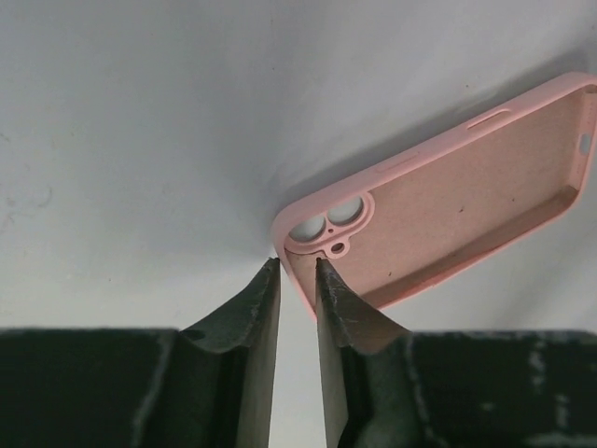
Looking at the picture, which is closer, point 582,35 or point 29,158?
point 29,158

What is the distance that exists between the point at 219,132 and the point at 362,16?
0.06 m

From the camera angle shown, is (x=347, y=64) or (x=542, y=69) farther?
(x=542, y=69)

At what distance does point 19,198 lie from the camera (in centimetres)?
11.4

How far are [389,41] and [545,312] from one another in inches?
9.43

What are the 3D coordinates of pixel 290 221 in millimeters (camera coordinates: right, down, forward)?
(-4, -2, 141)

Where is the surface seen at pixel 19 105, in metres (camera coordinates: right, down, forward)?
(-0.079, -0.034, 0.101)

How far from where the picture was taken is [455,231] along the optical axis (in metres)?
0.18

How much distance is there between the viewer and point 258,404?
3.21 inches

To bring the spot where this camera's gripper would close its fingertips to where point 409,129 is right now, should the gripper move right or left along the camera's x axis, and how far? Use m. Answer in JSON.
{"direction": "right", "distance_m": 0.045}

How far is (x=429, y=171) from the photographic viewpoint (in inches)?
6.08

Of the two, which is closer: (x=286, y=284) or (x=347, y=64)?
(x=347, y=64)

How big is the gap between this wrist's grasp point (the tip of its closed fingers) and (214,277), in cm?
3.5

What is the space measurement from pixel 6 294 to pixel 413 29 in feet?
0.56

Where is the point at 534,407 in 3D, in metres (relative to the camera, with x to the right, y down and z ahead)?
(0.019, 0.015, 0.030)

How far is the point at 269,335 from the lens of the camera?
0.10m

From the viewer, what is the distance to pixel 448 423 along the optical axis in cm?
3.0

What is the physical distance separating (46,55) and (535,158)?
0.634ft

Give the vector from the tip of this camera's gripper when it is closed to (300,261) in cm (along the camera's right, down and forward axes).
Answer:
(0.1, -0.2, 1.0)

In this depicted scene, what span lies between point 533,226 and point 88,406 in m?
0.21

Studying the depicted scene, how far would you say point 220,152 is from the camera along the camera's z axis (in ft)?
0.41

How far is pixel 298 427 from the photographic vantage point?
9.51 inches

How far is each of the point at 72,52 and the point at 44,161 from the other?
0.03m

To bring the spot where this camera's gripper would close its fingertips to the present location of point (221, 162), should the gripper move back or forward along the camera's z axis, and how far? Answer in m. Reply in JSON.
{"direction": "back", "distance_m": 0.021}

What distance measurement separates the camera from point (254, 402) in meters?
0.07
